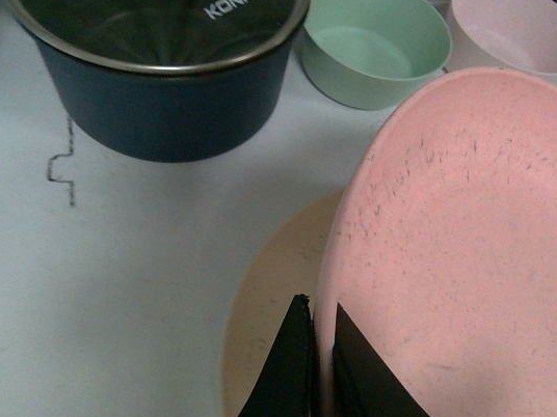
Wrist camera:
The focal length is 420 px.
Prompt: Where in the image can you see the green bowl? Not visible? Then just say "NOT_FOUND".
Response: (x=377, y=40)

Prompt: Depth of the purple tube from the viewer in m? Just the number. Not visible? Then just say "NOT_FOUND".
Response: NOT_FOUND

Prompt: quick check: the spot at pixel (x=3, y=92) or the spot at pixel (x=545, y=11) closer to cam?
Response: spot at pixel (x=3, y=92)

Prompt: Say the depth of the spot at pixel (x=74, y=251). I need it in m. Just the number.
Response: 0.233

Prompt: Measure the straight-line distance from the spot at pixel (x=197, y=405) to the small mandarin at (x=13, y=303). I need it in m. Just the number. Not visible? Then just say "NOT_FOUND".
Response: NOT_FOUND

Prompt: Point to the beige plate, then give the depth in m. Not visible? Then just say "NOT_FOUND".
Response: (x=272, y=300), 0.208 meters

